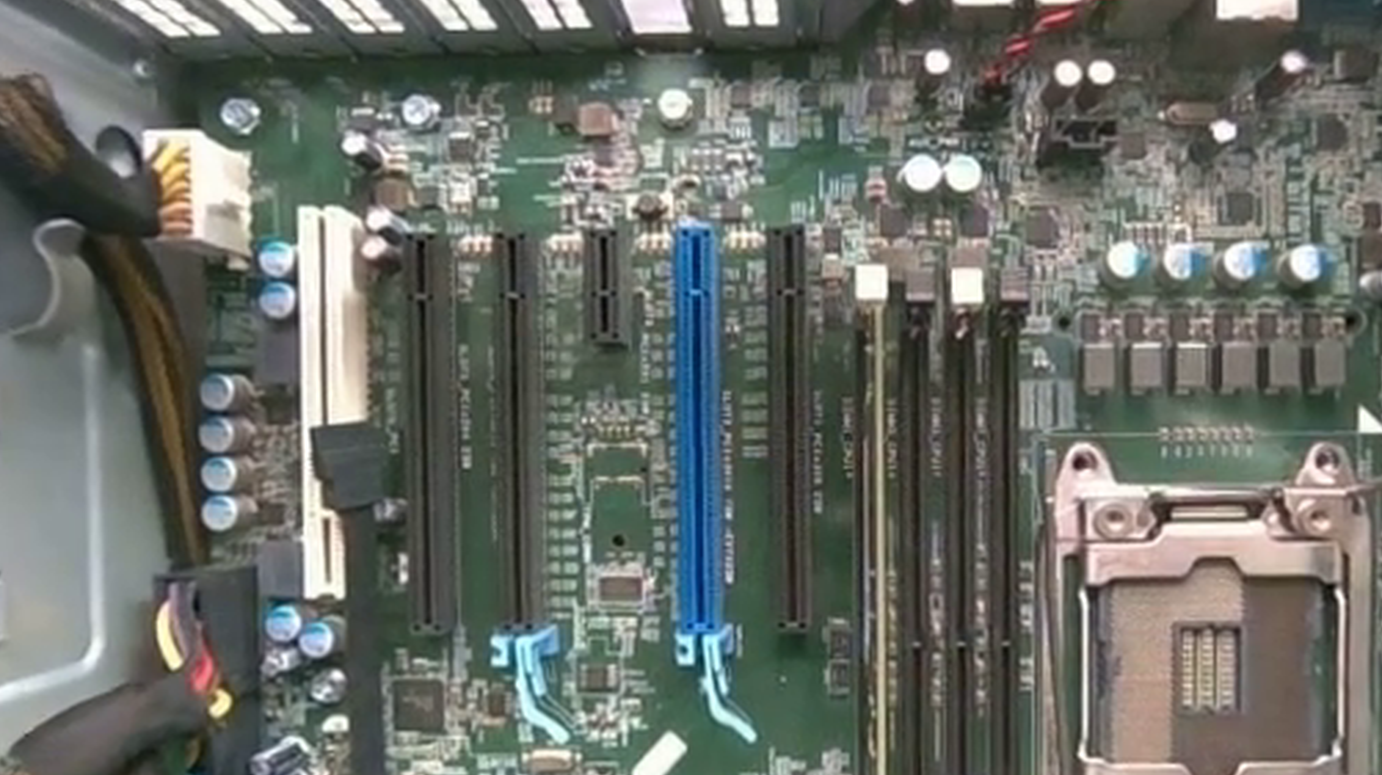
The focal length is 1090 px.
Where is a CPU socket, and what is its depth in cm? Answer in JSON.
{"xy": [1209, 608], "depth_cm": 24.8}
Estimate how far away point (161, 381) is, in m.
0.236
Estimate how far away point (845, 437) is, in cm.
25.0
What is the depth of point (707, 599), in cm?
24.3
